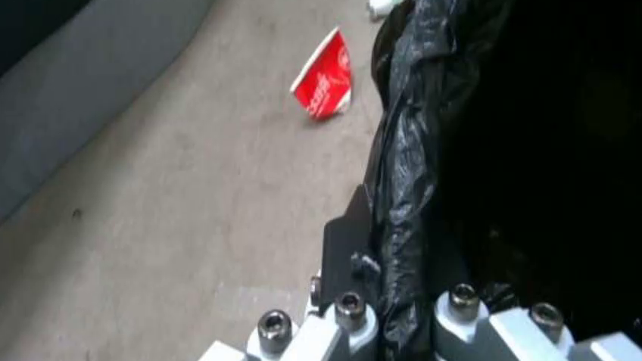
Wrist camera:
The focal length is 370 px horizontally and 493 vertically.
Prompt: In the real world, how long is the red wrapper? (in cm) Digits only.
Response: 13

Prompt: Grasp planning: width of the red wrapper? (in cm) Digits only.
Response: 9

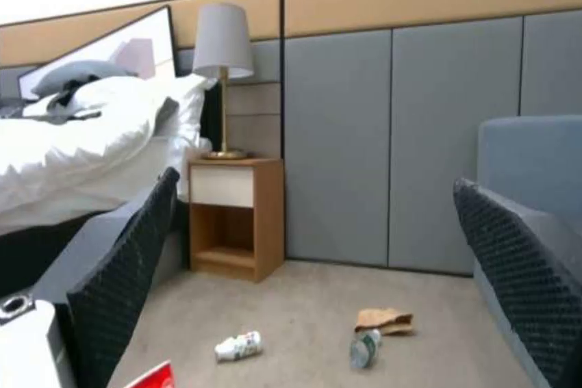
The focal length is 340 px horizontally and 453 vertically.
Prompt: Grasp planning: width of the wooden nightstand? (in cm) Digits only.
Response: 46

